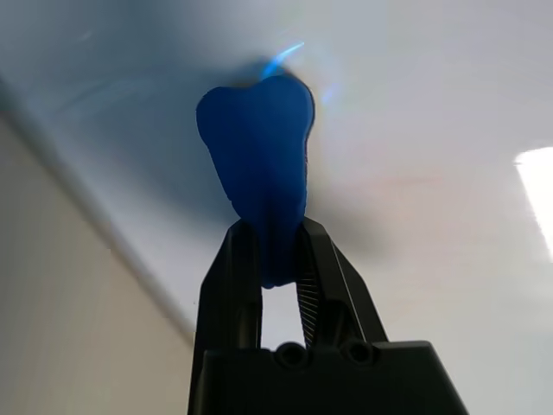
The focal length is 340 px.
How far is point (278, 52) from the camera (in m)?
0.12
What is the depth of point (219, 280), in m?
0.09
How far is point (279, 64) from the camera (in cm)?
12.1
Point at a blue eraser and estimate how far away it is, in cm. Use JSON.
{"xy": [254, 129], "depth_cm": 11.2}
